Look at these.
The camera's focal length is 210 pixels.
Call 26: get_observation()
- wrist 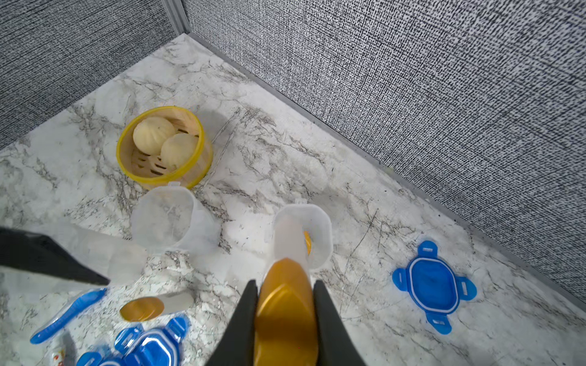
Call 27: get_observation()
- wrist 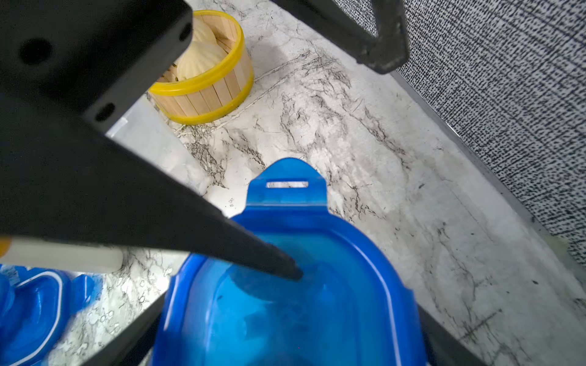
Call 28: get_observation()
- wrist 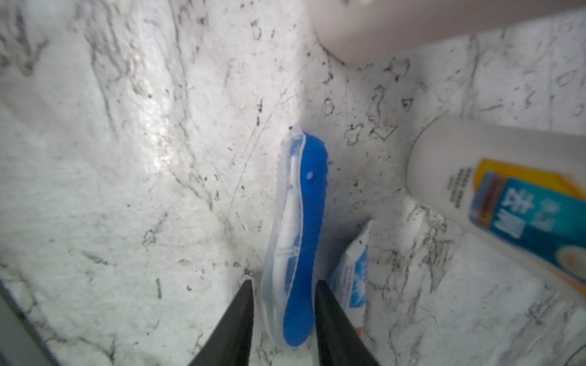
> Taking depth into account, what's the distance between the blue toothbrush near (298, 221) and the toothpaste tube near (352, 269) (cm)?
3.5
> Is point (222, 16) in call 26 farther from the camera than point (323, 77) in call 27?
Yes
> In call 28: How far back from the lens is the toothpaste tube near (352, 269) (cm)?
9.0
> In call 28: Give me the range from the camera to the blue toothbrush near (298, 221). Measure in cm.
8.0
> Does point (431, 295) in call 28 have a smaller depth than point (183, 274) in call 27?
No
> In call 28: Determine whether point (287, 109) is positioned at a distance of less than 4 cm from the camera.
No
